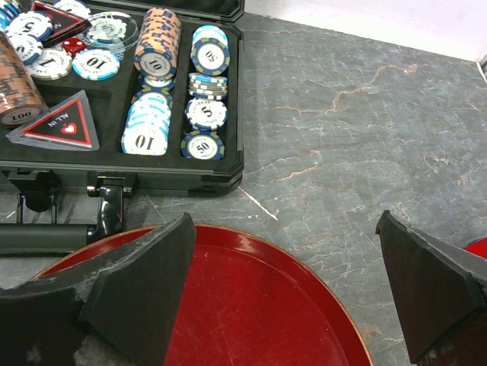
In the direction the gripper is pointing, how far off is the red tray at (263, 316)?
0.7 cm.
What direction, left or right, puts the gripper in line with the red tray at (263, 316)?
Left.
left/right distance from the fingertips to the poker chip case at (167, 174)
10.2 cm to the left.
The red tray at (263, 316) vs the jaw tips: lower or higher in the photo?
Lower.
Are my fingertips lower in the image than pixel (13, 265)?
No.
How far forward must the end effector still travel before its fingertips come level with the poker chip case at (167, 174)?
10.0 cm.
